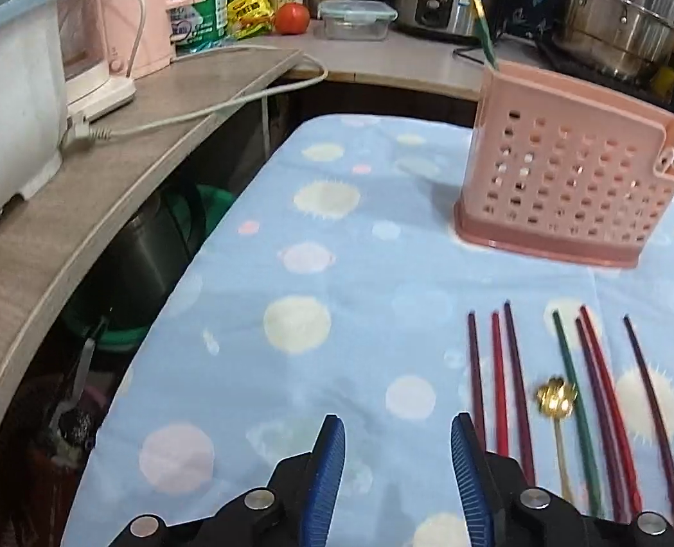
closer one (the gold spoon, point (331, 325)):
the gold spoon
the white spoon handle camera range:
no white spoon handle in view
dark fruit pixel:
not in view
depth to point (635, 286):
11.0 inches
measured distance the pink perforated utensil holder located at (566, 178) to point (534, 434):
7.4 inches
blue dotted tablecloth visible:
yes
